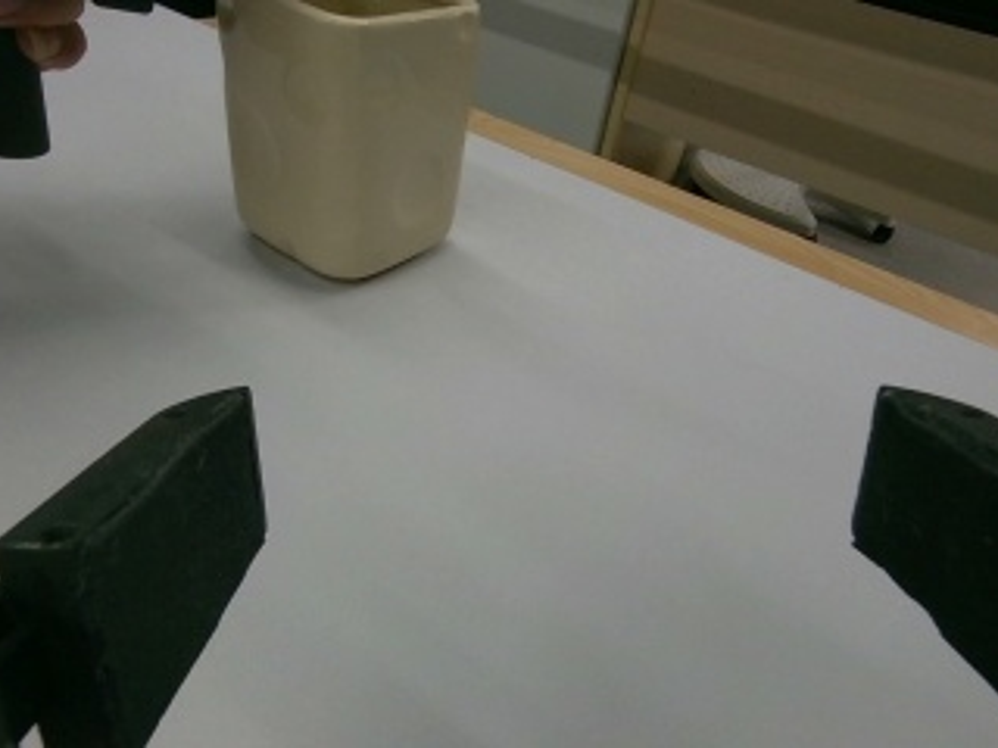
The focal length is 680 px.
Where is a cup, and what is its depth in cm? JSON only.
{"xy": [347, 70], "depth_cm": 22.9}
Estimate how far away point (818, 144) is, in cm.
127.5
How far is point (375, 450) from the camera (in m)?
0.223
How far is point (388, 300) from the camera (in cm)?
28.9
